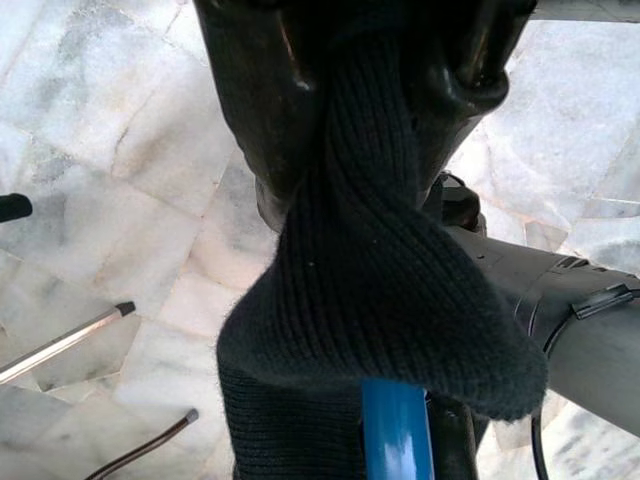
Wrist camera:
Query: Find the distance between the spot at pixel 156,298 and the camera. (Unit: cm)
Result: about 87.3 centimetres
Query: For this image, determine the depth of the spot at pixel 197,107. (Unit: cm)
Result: about 75.1 centimetres
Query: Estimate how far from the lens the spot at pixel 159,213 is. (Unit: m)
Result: about 0.812 metres
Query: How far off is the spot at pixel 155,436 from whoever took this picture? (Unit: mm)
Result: about 1003 millimetres
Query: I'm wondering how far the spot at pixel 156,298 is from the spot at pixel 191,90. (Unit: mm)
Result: about 438 millimetres
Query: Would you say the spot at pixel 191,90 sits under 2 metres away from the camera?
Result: yes
